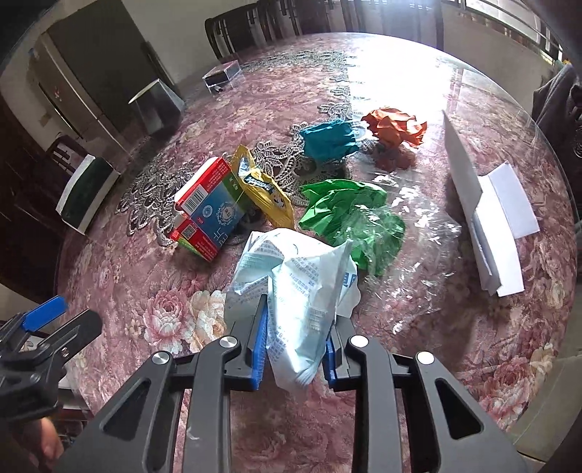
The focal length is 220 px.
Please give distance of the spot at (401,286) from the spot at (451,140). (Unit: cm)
11.8 centimeters
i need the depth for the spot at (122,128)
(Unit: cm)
103.1 centimeters
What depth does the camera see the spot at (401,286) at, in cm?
14.9 centimeters
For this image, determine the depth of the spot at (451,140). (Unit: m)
0.119 meters
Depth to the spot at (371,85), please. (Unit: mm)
276 millimeters
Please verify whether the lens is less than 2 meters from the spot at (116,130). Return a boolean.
True
